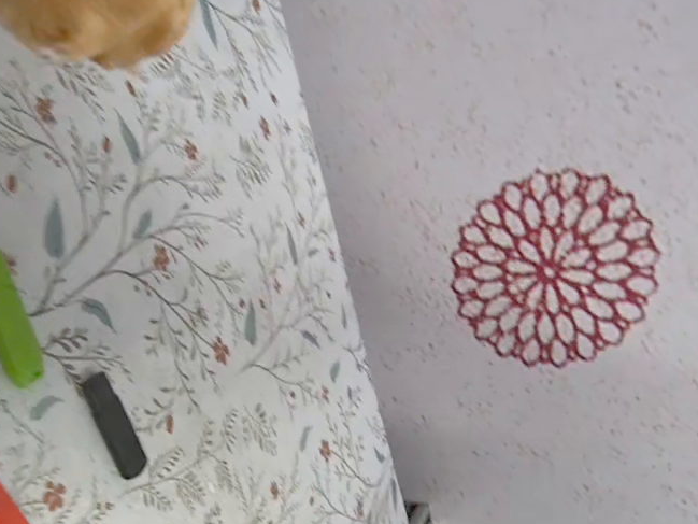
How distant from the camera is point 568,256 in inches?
29.48

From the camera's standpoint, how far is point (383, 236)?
2.588 feet

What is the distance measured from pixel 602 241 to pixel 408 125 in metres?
0.207

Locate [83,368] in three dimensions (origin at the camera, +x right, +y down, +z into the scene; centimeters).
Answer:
(-13.7, 5.0, 35.0)

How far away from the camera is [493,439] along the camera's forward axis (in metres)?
0.799

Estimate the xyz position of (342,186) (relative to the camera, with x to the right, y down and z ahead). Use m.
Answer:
(-0.014, -0.070, 0.789)

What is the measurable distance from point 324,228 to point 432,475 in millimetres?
309

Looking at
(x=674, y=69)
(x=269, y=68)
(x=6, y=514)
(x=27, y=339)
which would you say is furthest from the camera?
(x=674, y=69)

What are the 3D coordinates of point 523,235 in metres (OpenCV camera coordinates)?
(0.157, -0.018, 0.755)

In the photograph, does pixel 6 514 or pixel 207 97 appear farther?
pixel 207 97

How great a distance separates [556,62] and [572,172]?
0.297 ft

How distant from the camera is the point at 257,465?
0.487 meters

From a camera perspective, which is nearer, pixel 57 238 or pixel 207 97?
pixel 57 238

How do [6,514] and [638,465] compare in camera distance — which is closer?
[6,514]

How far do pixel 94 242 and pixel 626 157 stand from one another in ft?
1.670

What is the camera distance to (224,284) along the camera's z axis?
499 mm

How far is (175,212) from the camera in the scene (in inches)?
18.30

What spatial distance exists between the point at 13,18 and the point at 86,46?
0.027 metres

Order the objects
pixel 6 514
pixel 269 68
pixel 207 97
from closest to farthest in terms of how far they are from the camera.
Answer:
1. pixel 6 514
2. pixel 207 97
3. pixel 269 68

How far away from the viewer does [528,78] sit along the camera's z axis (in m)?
0.731

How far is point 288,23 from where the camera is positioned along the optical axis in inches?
30.28

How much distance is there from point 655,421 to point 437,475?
0.216m

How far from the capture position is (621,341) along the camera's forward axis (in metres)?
0.750
